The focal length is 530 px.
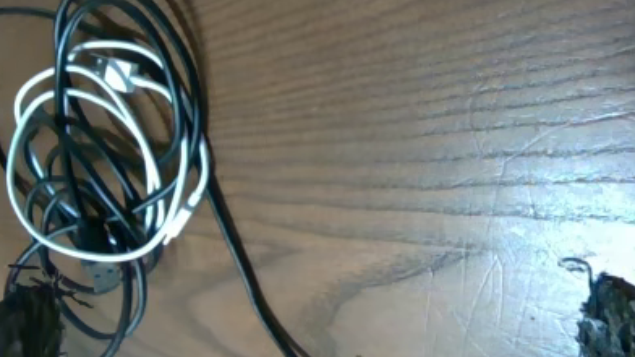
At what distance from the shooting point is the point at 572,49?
0.14 m

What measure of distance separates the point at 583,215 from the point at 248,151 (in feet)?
0.42

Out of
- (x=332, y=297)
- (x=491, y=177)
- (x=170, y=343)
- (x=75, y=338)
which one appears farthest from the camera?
(x=75, y=338)

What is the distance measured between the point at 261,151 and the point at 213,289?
91 mm

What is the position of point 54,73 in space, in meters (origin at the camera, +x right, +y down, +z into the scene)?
(-0.136, -0.054, 0.264)

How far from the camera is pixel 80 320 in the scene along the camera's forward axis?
1.251 ft

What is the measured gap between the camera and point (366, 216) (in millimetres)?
195

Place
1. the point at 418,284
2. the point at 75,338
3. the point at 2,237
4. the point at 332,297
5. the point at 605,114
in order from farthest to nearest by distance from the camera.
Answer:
1. the point at 2,237
2. the point at 75,338
3. the point at 332,297
4. the point at 418,284
5. the point at 605,114

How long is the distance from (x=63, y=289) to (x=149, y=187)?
0.18m

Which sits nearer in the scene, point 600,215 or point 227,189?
point 600,215

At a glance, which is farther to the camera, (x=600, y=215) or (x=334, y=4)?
(x=334, y=4)

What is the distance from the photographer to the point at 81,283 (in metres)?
0.35

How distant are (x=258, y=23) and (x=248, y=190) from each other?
7.3 cm

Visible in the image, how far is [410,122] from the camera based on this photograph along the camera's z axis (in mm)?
171

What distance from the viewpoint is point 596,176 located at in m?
0.14

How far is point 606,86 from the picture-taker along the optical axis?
5.28 inches

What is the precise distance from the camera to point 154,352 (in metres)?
0.33

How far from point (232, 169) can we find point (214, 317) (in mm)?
91

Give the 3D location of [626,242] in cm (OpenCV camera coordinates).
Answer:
(8.4, 1.7, 14.5)

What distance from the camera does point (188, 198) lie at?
247 mm

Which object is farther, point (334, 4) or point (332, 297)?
point (332, 297)

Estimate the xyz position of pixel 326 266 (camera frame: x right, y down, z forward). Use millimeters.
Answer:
(3, 35, 216)

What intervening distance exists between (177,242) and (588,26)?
0.703ft
